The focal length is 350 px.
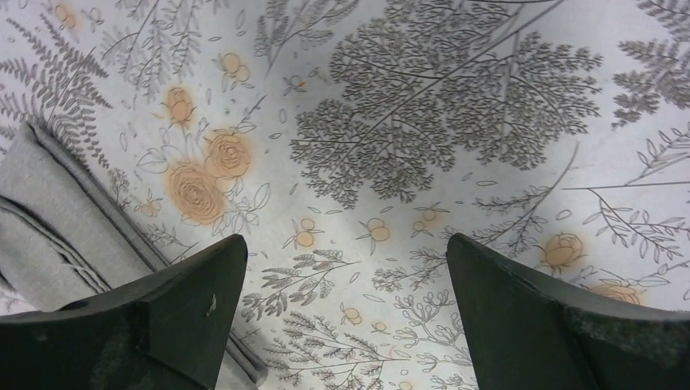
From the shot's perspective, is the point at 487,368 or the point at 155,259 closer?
the point at 487,368

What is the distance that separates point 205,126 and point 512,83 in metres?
0.162

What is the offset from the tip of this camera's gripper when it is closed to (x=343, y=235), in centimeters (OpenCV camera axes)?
(-0.2, 0.3, 5.8)

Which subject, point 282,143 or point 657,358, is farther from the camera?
point 282,143

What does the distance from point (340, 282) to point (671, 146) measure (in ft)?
0.577

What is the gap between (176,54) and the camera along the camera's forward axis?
0.189 metres

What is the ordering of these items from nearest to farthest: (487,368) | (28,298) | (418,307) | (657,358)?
(657,358) → (487,368) → (418,307) → (28,298)

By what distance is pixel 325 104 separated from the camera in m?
0.177

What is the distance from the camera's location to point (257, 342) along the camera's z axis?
27.1 centimetres

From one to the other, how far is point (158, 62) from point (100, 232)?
0.499ft

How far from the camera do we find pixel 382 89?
0.166 metres

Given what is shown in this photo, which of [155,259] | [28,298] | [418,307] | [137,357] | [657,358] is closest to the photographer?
[657,358]

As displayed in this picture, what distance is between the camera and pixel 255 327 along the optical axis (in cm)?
26.4

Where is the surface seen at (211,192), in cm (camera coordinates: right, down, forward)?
(-8.7, -0.4, 22.2)

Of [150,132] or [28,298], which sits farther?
[28,298]

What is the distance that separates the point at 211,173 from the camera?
0.215 meters

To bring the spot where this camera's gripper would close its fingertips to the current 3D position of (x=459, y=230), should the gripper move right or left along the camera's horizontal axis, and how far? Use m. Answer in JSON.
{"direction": "right", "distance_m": 0.059}

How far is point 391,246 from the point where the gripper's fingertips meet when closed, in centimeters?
5.8

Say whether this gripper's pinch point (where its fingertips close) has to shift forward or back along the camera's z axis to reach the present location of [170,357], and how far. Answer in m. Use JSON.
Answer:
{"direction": "back", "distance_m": 0.062}

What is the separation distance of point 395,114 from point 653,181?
11.5 cm

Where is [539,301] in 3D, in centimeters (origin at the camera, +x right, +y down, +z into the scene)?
(4.3, 2.3, 7.9)

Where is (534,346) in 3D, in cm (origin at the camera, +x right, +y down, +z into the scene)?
(4.3, 3.4, 8.0)

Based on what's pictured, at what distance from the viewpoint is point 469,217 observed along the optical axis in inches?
7.11

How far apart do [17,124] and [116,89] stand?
0.103m

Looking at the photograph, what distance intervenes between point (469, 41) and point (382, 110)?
48mm

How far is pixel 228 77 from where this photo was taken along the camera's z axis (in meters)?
0.186

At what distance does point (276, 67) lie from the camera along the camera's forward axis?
0.176 m
